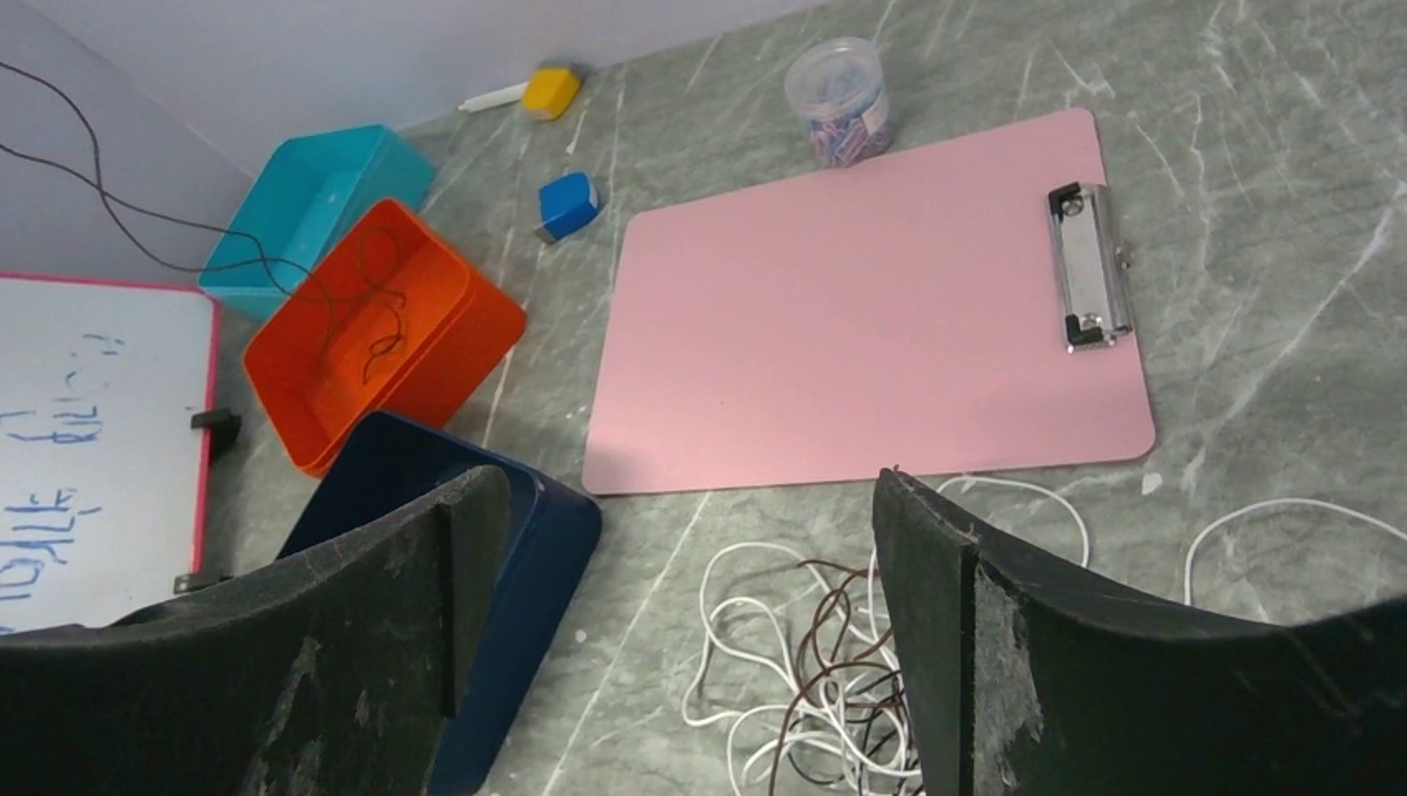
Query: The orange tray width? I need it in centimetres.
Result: 20.5 cm.
